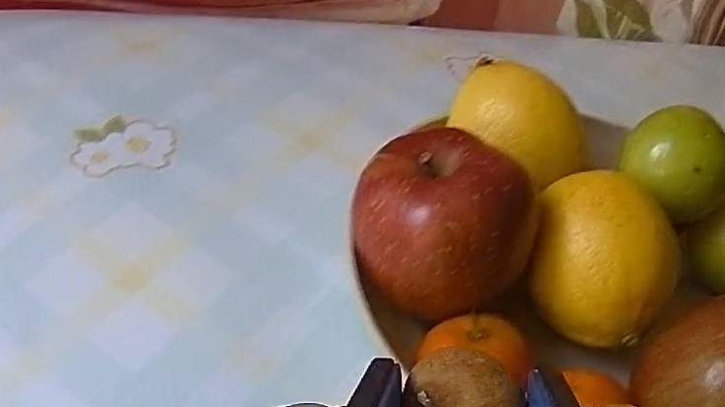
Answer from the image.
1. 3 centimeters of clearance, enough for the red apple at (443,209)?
No.
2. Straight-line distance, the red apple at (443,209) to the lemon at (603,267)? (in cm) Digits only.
5.7
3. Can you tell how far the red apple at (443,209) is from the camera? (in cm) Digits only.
22.2
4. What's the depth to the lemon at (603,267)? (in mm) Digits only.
238
